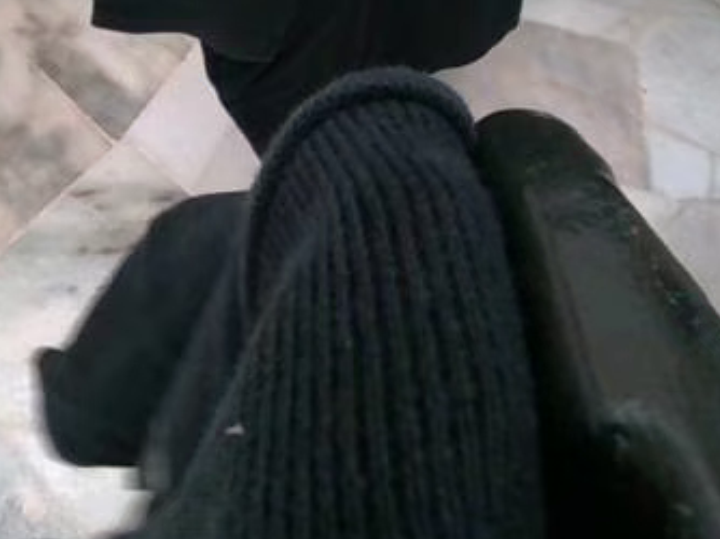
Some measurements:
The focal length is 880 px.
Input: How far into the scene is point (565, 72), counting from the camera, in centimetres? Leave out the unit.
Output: 109.6
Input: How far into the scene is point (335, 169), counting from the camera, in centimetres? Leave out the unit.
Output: 7.1
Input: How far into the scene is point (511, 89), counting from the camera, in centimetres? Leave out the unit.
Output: 107.7
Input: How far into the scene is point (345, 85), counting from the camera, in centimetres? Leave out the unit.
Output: 7.8
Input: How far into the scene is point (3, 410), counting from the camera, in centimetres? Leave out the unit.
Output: 83.9
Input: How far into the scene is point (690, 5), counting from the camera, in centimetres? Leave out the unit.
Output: 117.2
